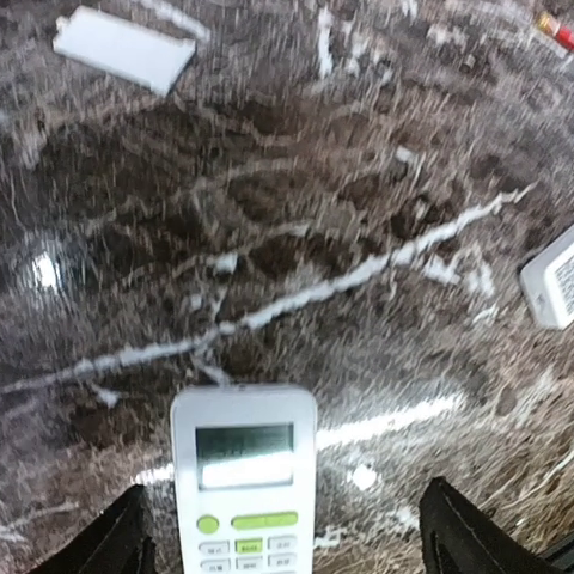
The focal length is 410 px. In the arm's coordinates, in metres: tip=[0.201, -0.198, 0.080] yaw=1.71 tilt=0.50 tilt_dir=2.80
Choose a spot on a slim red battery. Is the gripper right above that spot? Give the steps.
Slim red battery: pixel (548, 24)
Where the gripper would land: (252, 439)
Offset right in the image ≈ 0.200 m
Offset up in the image ≈ 0.231 m
Image right, in the arm's axes = (cos(yaw), sin(yaw)) = (cos(1.71), sin(1.71)) = (-0.139, 0.990)
Image up, in the arm's axes = (-sin(yaw), cos(yaw)) = (-0.990, -0.139)
Move = offset right × image right + offset up × image up = 0.200 × (-0.139, 0.990) + 0.231 × (-0.990, -0.139) = (-0.256, 0.166) m
New position = tip + move = (0.201, -0.198) + (-0.256, 0.166) = (-0.055, -0.032) m
Distance to move = √((-0.256)² + 0.166²) = 0.305 m
Lined up (within 0.02 m)? 0.305 ≥ 0.02, so no
